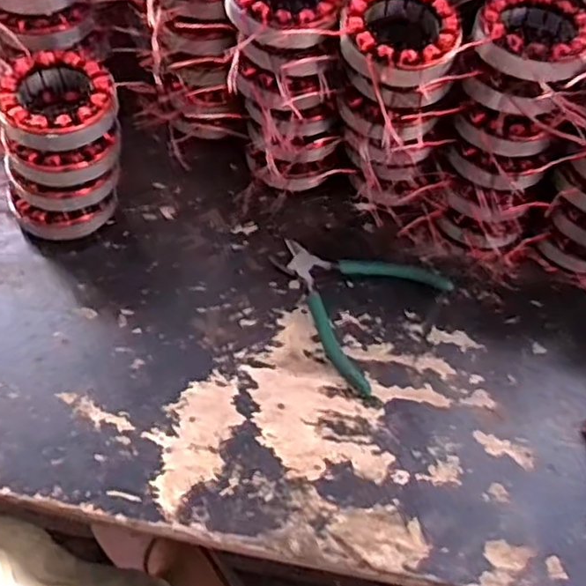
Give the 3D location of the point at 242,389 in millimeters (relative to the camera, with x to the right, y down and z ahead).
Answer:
(-39, 75, 515)

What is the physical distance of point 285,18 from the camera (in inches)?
18.49

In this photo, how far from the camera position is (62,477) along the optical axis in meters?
0.468

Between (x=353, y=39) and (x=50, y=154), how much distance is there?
24.2 cm

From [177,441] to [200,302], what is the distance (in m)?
0.120

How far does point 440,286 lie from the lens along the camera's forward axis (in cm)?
57.0

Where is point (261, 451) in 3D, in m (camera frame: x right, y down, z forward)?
(-0.023, 0.116, 0.489)

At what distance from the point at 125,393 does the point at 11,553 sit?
0.450ft

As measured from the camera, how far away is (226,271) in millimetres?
573

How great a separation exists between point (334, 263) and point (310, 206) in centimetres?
7.4

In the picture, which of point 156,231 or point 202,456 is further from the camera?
point 156,231

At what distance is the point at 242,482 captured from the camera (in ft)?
1.554

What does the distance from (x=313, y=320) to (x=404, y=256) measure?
0.105 meters

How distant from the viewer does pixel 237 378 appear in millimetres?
519

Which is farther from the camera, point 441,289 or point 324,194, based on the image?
point 324,194

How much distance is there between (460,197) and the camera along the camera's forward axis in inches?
21.98

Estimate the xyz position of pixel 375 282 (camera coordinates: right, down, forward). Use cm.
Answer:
(7.2, -0.9, 57.4)

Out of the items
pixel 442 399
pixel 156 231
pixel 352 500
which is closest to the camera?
pixel 352 500

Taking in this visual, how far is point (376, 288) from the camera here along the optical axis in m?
0.570

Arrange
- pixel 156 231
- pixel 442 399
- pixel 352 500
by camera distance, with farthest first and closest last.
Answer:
pixel 156 231
pixel 442 399
pixel 352 500

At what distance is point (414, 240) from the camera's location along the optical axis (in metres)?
0.596

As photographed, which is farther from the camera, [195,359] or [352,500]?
[195,359]

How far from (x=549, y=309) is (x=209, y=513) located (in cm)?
32.7
